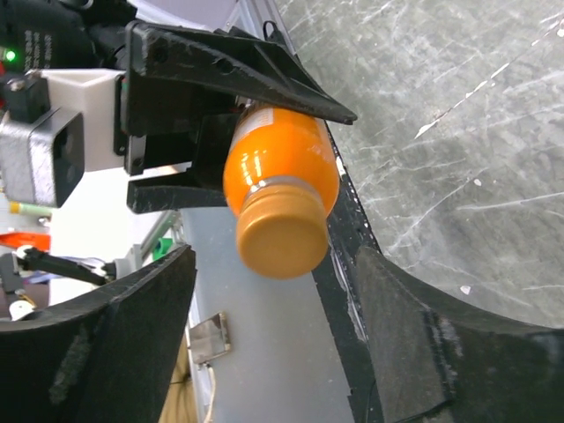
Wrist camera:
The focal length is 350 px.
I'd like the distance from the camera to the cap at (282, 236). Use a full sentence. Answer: In this image, the depth of the cap at (282, 236) is roughly 141 mm.
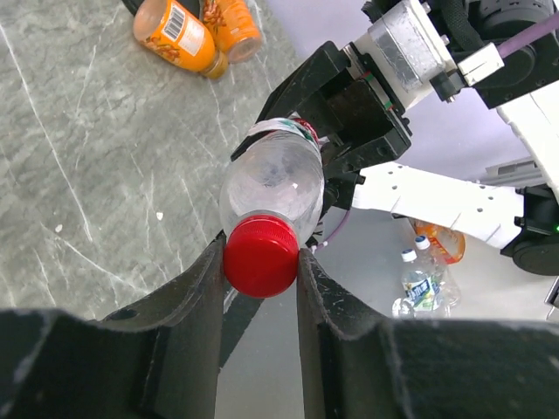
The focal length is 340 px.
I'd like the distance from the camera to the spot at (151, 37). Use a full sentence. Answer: In this image, the depth of the spot at (151, 37) is roughly 384 mm.
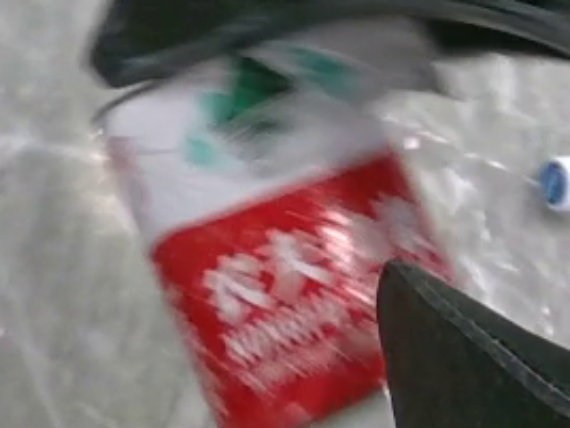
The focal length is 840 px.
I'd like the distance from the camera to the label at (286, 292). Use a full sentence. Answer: In this image, the depth of the label at (286, 292) is roughly 171 mm.
